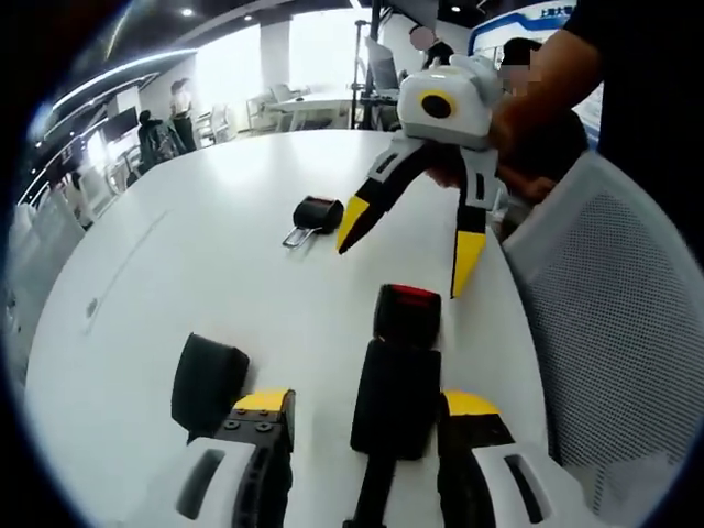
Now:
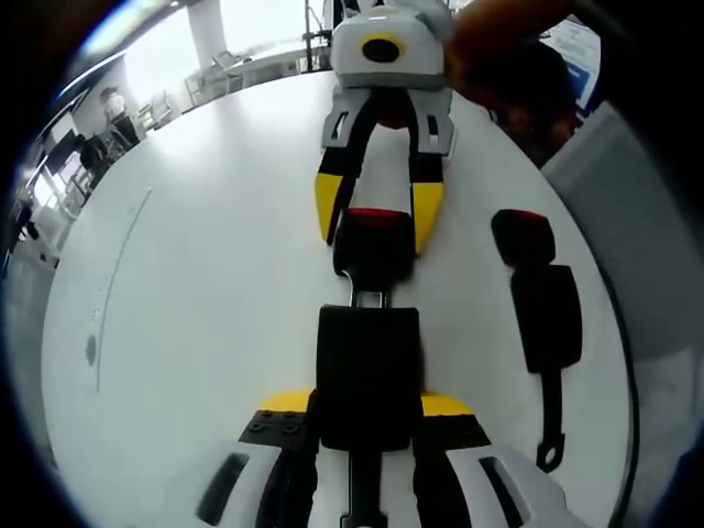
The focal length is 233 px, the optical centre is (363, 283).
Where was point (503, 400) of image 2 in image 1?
[313, 455]
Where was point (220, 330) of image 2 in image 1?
[164, 321]
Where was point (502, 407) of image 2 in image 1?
[310, 460]
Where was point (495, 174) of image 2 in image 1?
[430, 246]
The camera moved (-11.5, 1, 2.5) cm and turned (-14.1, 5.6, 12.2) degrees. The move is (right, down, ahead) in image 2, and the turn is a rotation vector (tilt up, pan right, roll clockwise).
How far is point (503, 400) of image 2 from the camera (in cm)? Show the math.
In image 1: (313, 455)
Lens distortion: too large to triangulate
Estimated depth ≈ 11.8 cm
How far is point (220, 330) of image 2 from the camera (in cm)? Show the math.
In image 1: (164, 321)
Lens distortion: too large to triangulate
Estimated depth ≈ 14.0 cm
